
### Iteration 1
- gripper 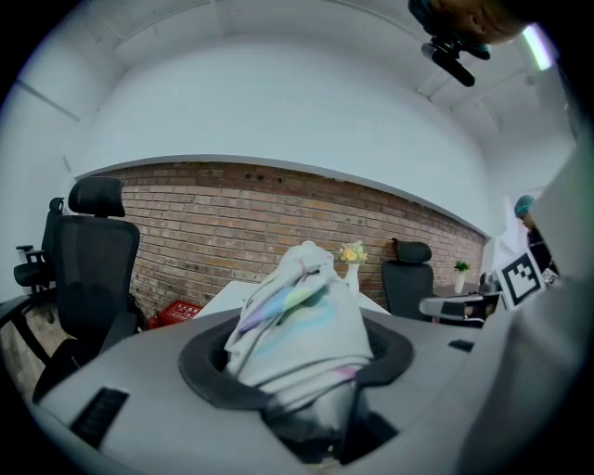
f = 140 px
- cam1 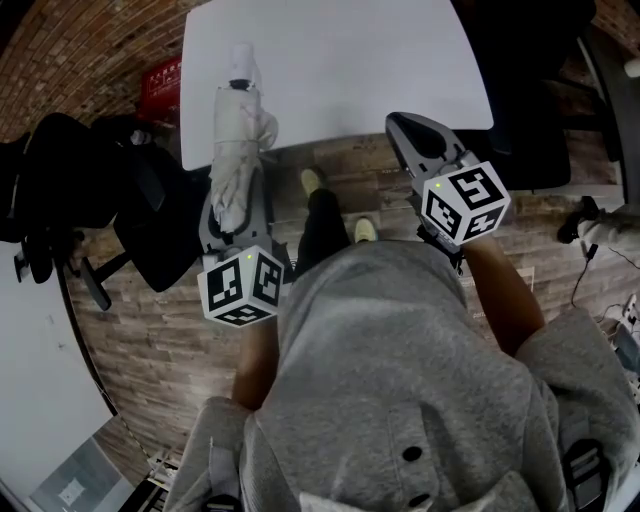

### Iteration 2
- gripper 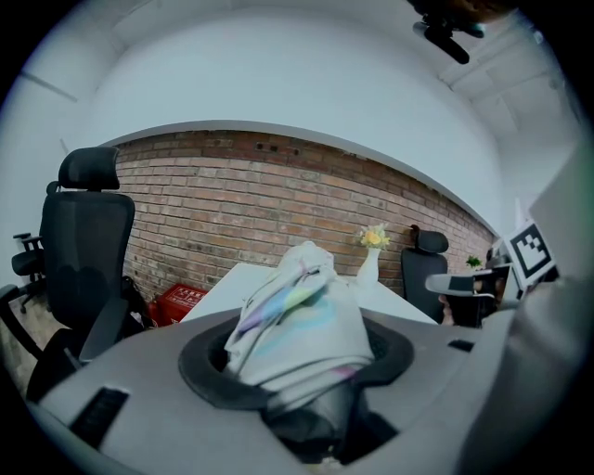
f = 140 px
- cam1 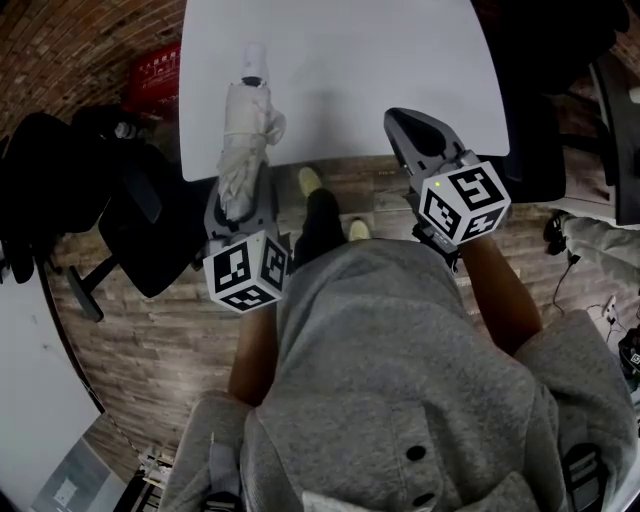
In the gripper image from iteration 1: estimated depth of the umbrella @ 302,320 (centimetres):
7.1
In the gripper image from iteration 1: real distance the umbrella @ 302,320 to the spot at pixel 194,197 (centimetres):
98.4
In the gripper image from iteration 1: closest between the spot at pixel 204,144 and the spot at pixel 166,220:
spot at pixel 204,144
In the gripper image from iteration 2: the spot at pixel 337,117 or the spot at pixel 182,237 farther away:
spot at pixel 182,237
